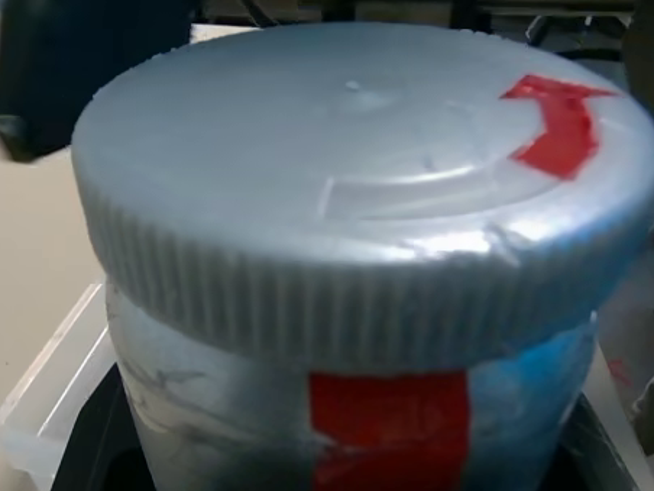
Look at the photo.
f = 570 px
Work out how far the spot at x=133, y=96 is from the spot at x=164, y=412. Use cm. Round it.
4 cm

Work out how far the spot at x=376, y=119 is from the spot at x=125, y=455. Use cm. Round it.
6 cm

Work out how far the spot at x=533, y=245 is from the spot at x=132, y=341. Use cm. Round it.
4 cm

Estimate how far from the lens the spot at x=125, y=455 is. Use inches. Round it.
3 in

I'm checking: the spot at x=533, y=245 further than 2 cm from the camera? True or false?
true

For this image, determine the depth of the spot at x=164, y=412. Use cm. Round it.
6 cm

